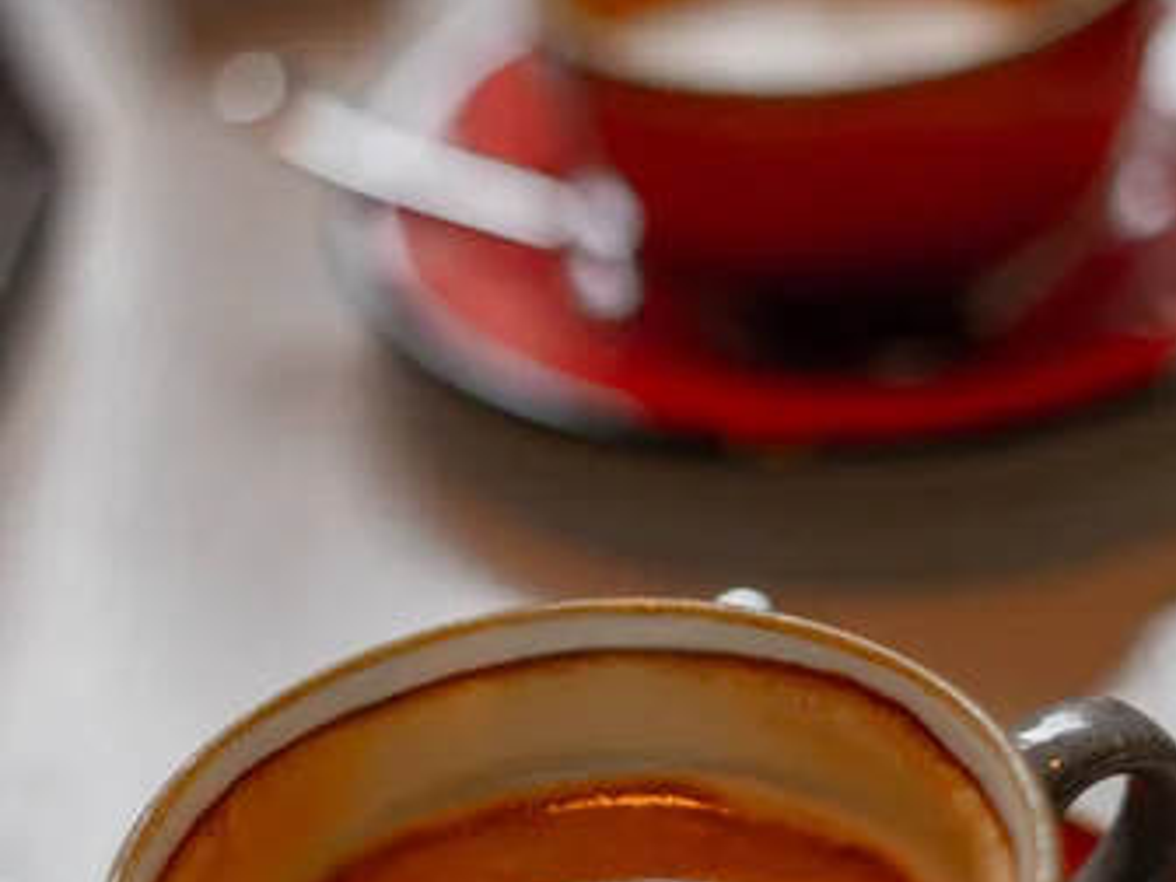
Say which is nearer to the lens: the metal spoon near [442, 180] or the ceramic cup rim near [558, 642]. Reply in plain English.
Answer: When the metal spoon near [442, 180] and the ceramic cup rim near [558, 642] are compared by distance to the camera, the closer is the ceramic cup rim.
Say which is nearer to the lens: the spot at [981, 838] or the red saucer under red cup near [1048, 348]. Reply in plain English.
Answer: When the spot at [981, 838] and the red saucer under red cup near [1048, 348] are compared by distance to the camera, the closer is the spot at [981, 838].
Say which is nearer to the lens: the spot at [554, 771] or the spot at [1093, 82]. Reply in plain English.
Answer: When the spot at [554, 771] and the spot at [1093, 82] are compared by distance to the camera, the closer is the spot at [554, 771].
